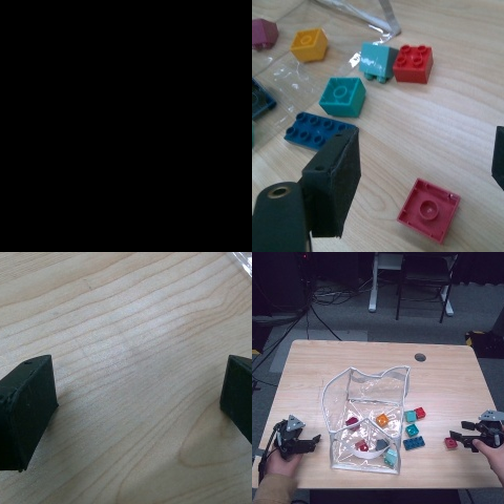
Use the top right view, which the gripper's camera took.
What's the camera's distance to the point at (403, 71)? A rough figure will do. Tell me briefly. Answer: Maybe 213 millimetres.
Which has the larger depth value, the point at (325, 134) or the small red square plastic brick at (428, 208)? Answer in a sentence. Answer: That's the point at (325, 134).
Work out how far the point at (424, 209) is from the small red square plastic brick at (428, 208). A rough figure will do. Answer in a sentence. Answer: I'd say 3 millimetres.
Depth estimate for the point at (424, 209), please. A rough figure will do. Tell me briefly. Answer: Close to 151 millimetres.
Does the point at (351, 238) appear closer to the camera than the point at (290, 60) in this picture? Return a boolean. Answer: True
